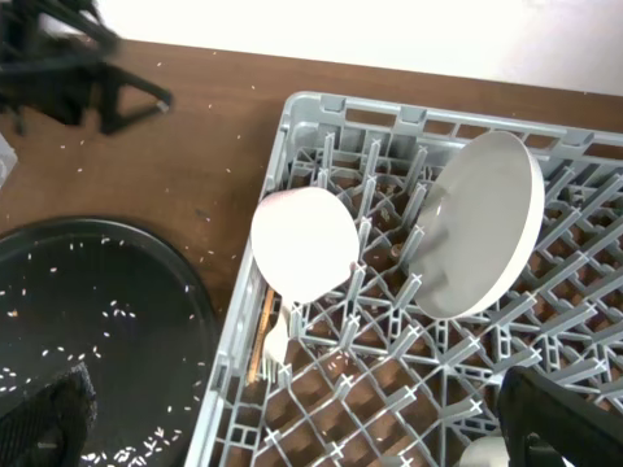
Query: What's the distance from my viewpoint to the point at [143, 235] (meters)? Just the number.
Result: 0.502
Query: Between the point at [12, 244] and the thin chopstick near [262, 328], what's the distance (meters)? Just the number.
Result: 0.330
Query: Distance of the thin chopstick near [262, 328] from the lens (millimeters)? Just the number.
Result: 451
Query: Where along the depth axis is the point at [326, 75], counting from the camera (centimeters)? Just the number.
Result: 68.1
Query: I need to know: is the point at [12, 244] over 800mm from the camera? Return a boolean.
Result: False
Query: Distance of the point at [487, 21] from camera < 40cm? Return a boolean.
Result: False
